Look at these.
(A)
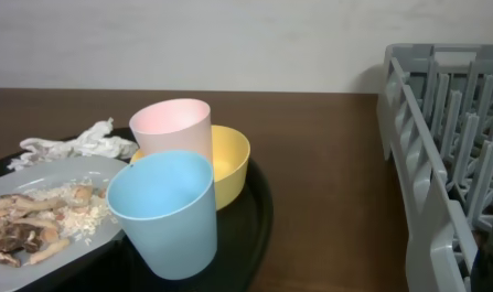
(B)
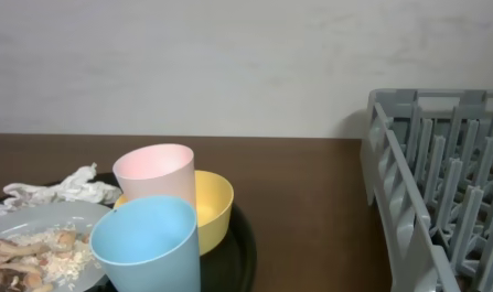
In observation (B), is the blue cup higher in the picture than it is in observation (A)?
no
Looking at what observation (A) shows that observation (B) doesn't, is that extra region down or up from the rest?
down
